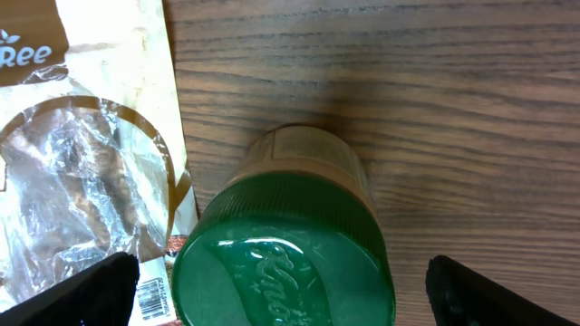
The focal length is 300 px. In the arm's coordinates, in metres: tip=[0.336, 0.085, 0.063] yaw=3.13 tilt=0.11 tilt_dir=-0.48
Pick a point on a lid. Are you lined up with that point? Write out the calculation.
Lid: at (282, 263)
Spot straight below the gripper: (286, 269)
Gap right in the picture ≈ 0.000 m
Gap up in the picture ≈ 0.013 m
Picture right, in the arm's axes = (cos(yaw), sin(yaw)) = (cos(3.13), sin(3.13)) = (-1.000, 0.012)
Picture up, in the arm's axes = (-sin(yaw), cos(yaw)) = (-0.012, -1.000)
Move = gap right × picture right + gap up × picture up = 0.000 × (-1.000, 0.012) + 0.013 × (-0.012, -1.000) = (0.000, -0.013) m
Goal = tip + move = (0.336, 0.085) + (0.000, -0.013) = (0.336, 0.072) m
Distance to move = √(0.000² + (-0.013)²) = 0.013 m
Lined up (within 0.02 m)? 0.013 < 0.02, so yes
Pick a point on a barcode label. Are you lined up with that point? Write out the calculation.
Barcode label: at (149, 294)
Spot straight below the gripper: (286, 269)
Gap right in the picture ≈ -0.084 m
Gap up in the picture ≈ -0.067 m
Picture right, in the arm's axes = (cos(yaw), sin(yaw)) = (cos(3.13), sin(3.13)) = (-1.000, 0.012)
Picture up, in the arm's axes = (-sin(yaw), cos(yaw)) = (-0.012, -1.000)
Move = gap right × picture right + gap up × picture up = -0.084 × (-1.000, 0.012) + (-0.067) × (-0.012, -1.000) = (0.085, 0.066) m
Goal = tip + move = (0.336, 0.085) + (0.085, 0.066) = (0.421, 0.151) m
Distance to move = √(0.085² + 0.066²) = 0.108 m
Lined up (within 0.02 m)? 0.108 ≥ 0.02, so no
